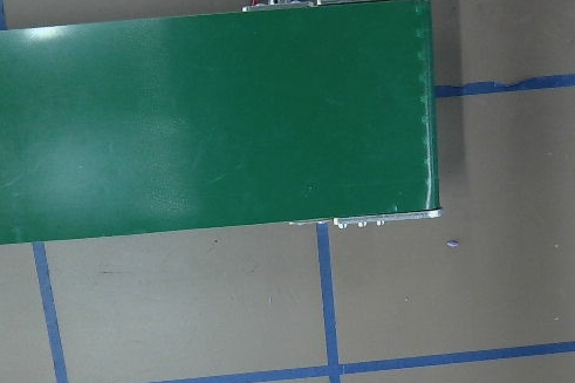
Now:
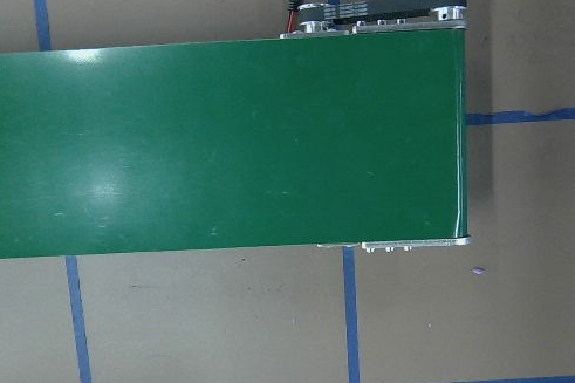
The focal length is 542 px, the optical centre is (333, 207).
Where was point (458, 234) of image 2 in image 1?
[430, 207]
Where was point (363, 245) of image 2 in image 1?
[335, 221]
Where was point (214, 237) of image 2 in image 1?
[184, 217]
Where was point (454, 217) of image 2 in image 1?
[426, 189]
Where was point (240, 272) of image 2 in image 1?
[213, 253]
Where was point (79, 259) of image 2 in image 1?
[46, 246]
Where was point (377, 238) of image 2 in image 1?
[350, 213]
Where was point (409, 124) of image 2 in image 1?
[378, 96]
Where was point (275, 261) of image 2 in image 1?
[249, 241]
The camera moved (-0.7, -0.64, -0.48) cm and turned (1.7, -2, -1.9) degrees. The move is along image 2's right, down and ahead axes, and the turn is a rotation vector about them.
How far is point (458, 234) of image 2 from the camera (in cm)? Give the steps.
Same point in image 1: (430, 207)
Lens distortion: small
With the camera's turn undone = (430, 207) rotated by (-1.7, 2, 1.9) degrees = (449, 227)
Disparity in x = 449 - 458 = -9 px, too small to triangulate
Estimated depth ~ 40.0 cm
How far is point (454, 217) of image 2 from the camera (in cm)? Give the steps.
Same point in image 1: (426, 189)
Lens distortion: small
With the camera's turn undone = (426, 189) rotated by (-1.7, 2, 1.9) degrees = (446, 208)
Disparity in y = 208 - 217 = -9 px, too small to triangulate
Estimated depth ~ 39.7 cm
